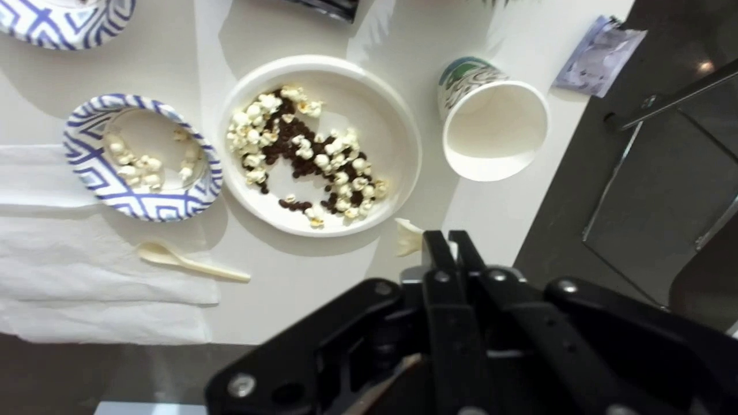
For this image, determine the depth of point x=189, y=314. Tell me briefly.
Around 0.629m.
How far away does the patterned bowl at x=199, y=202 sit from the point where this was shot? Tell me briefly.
It's roughly 0.469m from the lens.
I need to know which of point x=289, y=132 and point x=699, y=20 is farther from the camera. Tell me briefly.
It's point x=699, y=20.
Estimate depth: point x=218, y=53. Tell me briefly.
Close to 0.399m.
